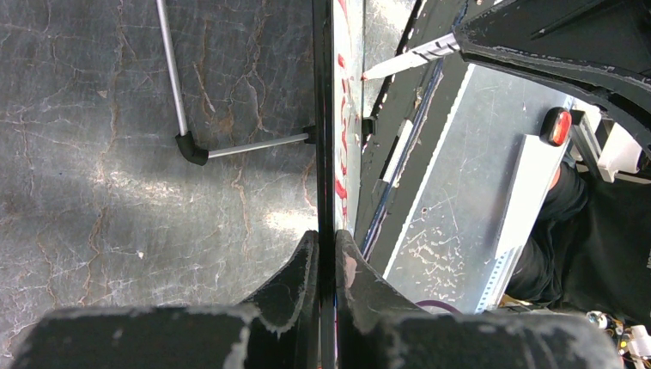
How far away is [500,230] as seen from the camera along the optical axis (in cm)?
64.4

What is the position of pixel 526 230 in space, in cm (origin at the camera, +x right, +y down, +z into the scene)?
(39.9, 9.0, 72.2)

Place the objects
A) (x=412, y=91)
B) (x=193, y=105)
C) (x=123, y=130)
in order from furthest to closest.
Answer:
(x=412, y=91)
(x=193, y=105)
(x=123, y=130)

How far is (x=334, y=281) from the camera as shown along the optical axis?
0.09 m

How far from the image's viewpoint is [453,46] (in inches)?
7.88

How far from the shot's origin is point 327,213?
121mm

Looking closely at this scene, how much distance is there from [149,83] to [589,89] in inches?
9.45

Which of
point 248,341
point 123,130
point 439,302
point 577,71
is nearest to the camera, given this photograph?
point 248,341

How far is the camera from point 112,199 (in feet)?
0.75

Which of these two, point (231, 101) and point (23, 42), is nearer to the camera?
point (23, 42)

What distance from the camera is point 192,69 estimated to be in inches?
9.33

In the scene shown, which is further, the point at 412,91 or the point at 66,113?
the point at 412,91

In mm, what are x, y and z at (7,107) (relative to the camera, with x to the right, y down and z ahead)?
(-158, -38, 186)

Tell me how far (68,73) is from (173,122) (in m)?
0.06

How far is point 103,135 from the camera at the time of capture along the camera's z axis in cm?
21.6

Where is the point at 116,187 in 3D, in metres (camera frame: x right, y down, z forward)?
(-0.128, 0.002, 0.229)

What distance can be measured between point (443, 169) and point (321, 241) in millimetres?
374

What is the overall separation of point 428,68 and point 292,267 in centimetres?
34.4

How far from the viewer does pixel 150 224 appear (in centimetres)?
24.9

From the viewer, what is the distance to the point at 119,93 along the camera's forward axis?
21.6cm

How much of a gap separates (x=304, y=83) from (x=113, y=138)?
0.462ft

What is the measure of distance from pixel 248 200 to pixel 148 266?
85 millimetres

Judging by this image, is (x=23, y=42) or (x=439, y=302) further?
(x=439, y=302)
